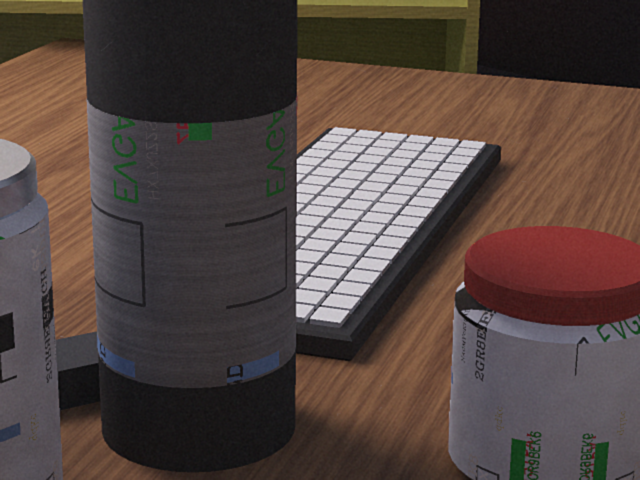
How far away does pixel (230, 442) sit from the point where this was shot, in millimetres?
around 648 mm
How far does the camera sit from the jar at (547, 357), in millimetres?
around 596 mm
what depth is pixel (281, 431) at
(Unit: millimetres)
around 667 mm
